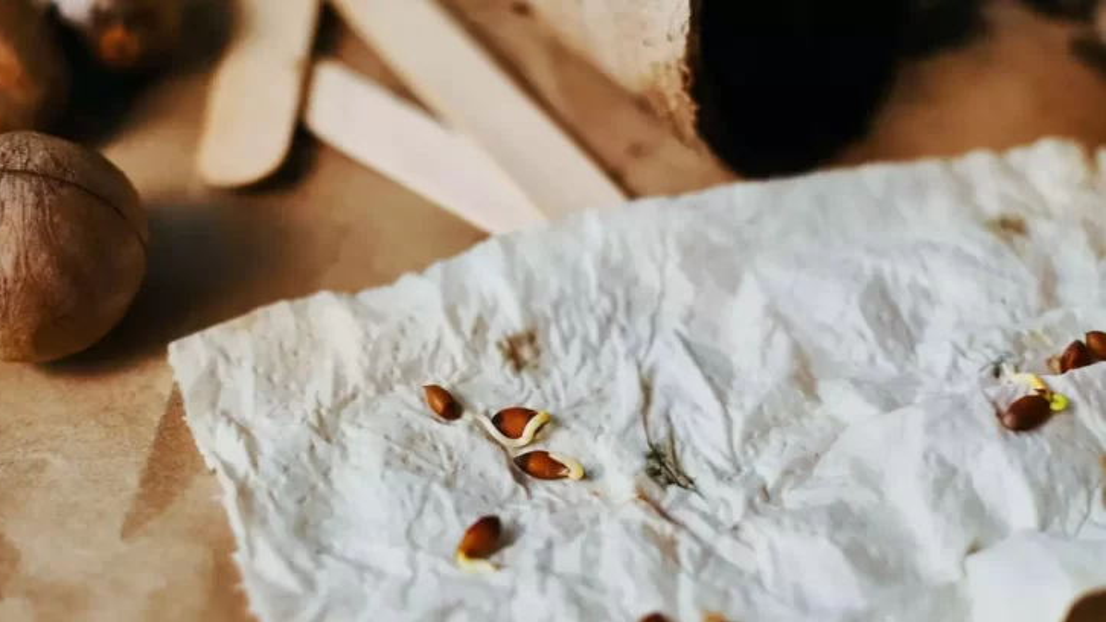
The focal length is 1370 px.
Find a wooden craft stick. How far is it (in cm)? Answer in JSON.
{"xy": [413, 150], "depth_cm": 17.8}
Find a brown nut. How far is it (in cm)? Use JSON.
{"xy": [34, 246], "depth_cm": 14.1}
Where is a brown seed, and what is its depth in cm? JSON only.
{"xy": [549, 465], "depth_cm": 14.0}
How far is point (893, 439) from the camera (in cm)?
13.9
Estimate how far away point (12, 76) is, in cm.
16.3
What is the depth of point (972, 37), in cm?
19.9
